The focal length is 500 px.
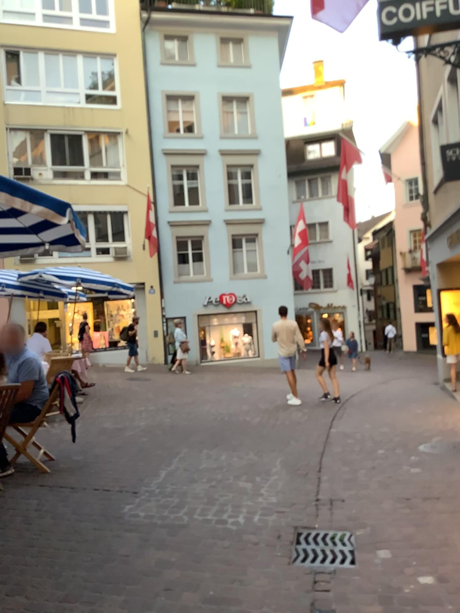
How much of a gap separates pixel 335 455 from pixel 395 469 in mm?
641

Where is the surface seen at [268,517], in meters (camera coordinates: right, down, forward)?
(0.27, 1.50, 3.48)

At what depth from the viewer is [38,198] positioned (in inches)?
108

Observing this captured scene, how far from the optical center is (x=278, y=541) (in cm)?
312

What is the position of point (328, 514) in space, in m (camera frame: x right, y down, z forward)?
(0.69, 1.49, 3.50)

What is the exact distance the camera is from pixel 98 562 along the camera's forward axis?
285cm

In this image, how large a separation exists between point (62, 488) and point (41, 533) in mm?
818

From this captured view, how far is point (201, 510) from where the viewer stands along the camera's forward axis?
360cm

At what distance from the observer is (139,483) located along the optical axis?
4137mm

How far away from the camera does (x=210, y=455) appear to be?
4887 mm

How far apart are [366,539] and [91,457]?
2.79m

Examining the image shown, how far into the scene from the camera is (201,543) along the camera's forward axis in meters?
3.09

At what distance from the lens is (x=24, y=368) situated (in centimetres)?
455

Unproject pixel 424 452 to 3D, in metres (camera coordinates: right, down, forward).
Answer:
(1.79, 1.41, 4.64)

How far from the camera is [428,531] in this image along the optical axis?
123 inches
